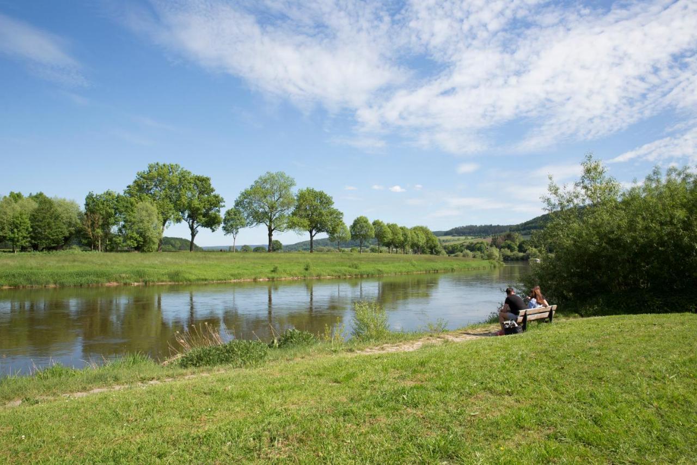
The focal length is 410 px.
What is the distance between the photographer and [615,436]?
4.78 meters

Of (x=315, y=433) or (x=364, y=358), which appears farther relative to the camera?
(x=364, y=358)

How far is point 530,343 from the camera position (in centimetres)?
923

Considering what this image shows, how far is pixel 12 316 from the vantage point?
71.3ft

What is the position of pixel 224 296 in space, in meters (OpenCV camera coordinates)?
(-9.58, 4.93, 31.56)

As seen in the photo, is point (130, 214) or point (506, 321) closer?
point (506, 321)

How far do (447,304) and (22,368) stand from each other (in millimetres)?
23360

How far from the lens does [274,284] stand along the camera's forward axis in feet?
137

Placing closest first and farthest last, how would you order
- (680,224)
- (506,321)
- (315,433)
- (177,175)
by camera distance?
(315,433), (506,321), (680,224), (177,175)

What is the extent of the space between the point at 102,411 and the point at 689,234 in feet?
65.1

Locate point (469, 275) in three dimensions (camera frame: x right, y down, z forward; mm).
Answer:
(18163, 6478, 61469)

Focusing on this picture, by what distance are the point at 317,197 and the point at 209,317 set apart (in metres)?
57.4

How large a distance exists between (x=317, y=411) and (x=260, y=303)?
22994 mm

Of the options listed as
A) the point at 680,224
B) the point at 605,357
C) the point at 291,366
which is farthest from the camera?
the point at 680,224

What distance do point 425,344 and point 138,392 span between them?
7282 millimetres

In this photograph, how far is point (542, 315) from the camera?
1353cm

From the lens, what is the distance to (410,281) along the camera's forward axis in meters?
50.2

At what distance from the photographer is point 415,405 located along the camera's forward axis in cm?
588

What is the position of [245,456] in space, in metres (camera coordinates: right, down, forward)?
(-1.18, 2.55, 4.66)

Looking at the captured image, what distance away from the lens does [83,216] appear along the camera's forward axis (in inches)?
2621

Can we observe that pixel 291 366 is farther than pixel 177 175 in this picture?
No

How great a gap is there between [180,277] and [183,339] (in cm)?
2595

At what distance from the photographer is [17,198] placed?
68188 millimetres
